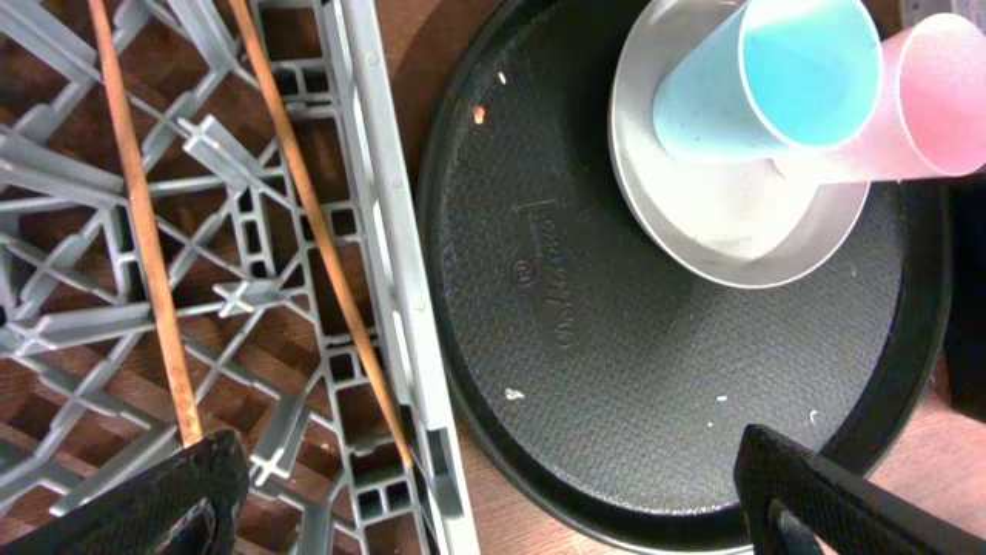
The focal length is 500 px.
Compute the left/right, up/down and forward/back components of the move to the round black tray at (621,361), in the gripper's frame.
right 7.4 centimetres; down 9.8 centimetres; forward 16.8 centimetres
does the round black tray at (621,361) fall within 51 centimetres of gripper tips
yes
